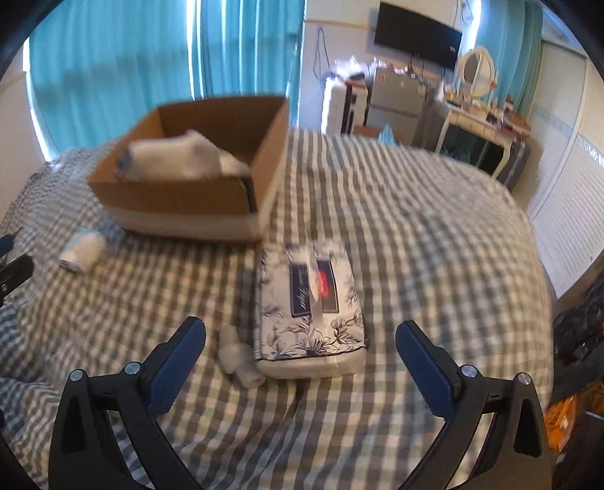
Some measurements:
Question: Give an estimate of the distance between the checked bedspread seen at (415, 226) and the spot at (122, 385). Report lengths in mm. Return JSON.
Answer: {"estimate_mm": 317}

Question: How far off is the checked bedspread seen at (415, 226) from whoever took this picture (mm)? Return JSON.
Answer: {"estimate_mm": 277}

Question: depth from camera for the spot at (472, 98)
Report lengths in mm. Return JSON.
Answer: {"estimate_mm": 1225}

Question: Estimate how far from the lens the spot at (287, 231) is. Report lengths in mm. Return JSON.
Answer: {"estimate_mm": 290}

